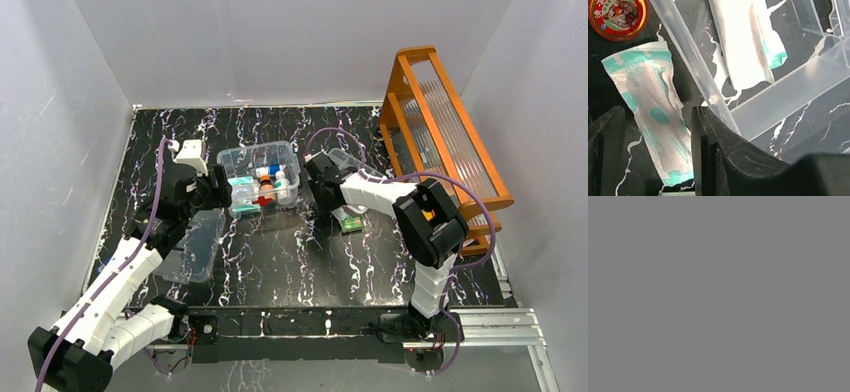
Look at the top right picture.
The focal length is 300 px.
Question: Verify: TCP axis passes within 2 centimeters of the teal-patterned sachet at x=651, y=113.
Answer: Yes

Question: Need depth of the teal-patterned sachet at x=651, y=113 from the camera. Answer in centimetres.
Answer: 16 centimeters

